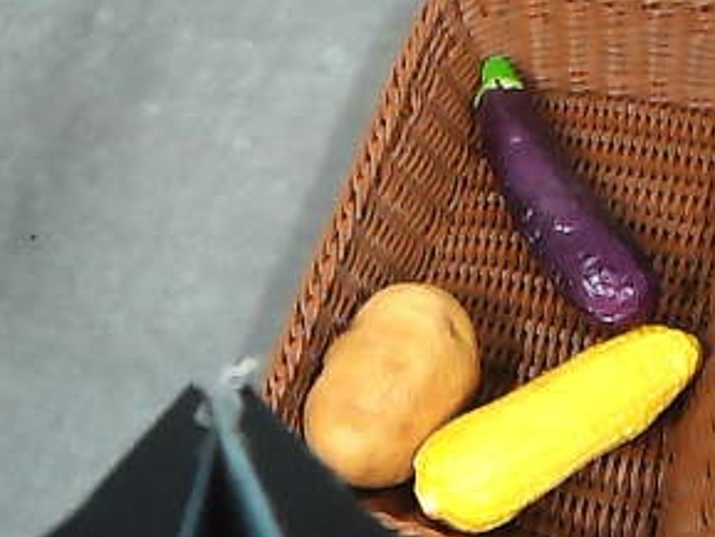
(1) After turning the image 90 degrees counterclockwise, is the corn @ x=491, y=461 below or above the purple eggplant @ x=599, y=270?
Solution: Below.
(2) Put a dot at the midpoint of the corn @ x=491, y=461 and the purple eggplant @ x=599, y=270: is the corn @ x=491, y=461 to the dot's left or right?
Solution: Left.
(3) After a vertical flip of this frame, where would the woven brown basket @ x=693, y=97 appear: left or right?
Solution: Right.
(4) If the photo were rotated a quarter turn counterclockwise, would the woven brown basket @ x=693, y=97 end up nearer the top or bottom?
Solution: Top.
